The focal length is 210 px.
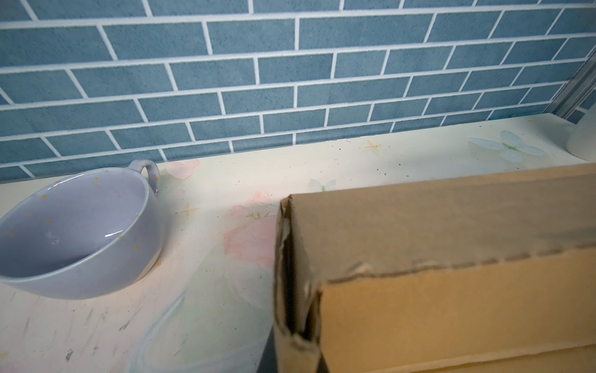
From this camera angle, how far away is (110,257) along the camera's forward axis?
16.8cm

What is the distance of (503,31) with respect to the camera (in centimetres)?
37.1

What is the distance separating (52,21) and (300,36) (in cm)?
30.4

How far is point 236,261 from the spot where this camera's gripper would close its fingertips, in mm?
160

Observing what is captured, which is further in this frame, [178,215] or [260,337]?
[178,215]

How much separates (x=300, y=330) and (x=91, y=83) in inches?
16.26

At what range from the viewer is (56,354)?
18.6 centimetres

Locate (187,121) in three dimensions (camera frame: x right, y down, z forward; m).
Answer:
(-0.180, -0.126, 0.362)

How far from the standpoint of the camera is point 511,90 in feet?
1.510

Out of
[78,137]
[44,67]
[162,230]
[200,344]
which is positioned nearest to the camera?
[200,344]

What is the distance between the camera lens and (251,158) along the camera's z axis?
1.217ft

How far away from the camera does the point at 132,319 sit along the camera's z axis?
20.4 centimetres

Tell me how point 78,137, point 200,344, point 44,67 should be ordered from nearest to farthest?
point 200,344
point 44,67
point 78,137

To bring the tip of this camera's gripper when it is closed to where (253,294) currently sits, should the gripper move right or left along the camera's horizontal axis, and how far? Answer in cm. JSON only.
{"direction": "left", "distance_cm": 3.9}

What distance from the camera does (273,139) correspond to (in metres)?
0.417

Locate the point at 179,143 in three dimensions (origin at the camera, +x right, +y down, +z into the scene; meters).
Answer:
(-0.207, -0.096, 0.385)

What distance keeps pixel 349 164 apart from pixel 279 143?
0.497 ft

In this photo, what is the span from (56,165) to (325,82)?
48.3cm

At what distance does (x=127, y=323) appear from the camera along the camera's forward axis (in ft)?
0.663

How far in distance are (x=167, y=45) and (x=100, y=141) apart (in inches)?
7.76

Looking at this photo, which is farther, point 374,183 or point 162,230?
point 374,183

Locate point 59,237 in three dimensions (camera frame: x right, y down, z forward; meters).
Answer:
(-0.240, 0.035, 0.216)

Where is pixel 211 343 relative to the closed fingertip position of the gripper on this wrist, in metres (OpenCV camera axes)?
(-0.072, 0.072, 0.095)

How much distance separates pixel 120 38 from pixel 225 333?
360 millimetres

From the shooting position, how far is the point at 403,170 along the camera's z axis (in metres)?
0.348

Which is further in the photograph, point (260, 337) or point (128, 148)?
point (128, 148)

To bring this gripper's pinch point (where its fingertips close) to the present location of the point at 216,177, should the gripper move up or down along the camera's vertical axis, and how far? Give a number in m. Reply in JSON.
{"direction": "up", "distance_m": 0.085}
